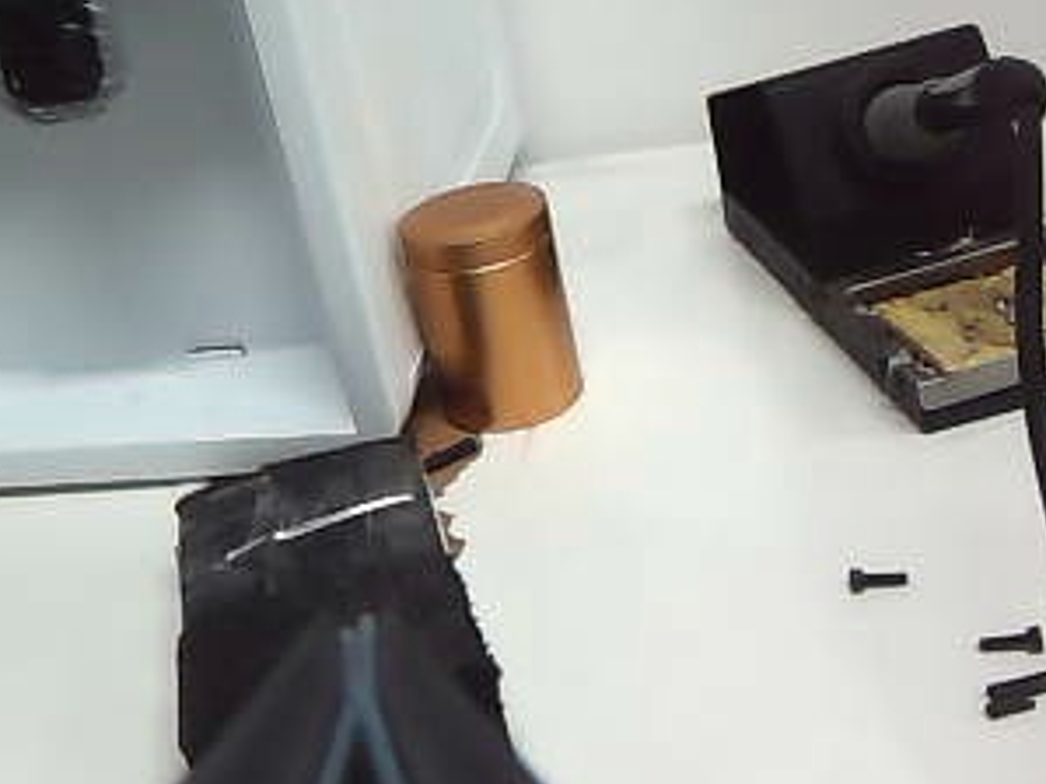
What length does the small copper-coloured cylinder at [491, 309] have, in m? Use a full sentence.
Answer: Taking its longest dimension, the small copper-coloured cylinder at [491, 309] measures about 0.073 m.
